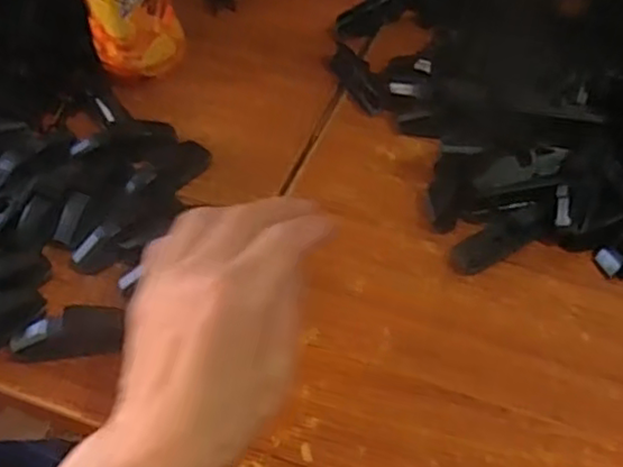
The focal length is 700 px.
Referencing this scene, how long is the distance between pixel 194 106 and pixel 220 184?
8.6cm

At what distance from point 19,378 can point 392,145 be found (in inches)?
11.03

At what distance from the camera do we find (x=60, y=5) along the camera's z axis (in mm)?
549

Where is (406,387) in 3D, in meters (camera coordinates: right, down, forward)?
(0.052, 0.084, 0.381)

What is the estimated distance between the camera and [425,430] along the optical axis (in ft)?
1.200

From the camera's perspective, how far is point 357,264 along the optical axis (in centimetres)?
43.1

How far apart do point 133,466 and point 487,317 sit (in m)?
0.215

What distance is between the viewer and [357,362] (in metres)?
0.392

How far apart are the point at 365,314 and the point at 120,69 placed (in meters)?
0.279

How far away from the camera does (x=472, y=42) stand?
1.692 ft

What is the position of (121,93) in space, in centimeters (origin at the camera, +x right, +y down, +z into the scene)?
(-14.4, -10.7, 54.4)

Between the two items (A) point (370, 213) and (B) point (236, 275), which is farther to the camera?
(A) point (370, 213)

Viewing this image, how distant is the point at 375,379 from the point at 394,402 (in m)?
0.016

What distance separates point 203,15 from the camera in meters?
0.607

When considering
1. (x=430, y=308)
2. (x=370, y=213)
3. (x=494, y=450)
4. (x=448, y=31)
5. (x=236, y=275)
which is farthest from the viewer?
(x=448, y=31)

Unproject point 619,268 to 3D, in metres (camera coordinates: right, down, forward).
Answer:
(0.186, 0.021, 0.416)

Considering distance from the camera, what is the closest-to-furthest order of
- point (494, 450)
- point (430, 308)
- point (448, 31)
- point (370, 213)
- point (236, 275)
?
point (236, 275) < point (494, 450) < point (430, 308) < point (370, 213) < point (448, 31)

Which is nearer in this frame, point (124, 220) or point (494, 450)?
point (494, 450)

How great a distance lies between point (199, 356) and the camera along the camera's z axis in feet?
0.986

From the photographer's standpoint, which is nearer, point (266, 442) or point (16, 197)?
point (266, 442)

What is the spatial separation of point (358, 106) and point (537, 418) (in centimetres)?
26.0

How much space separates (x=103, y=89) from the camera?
1.796 ft

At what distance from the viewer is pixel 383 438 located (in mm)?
365
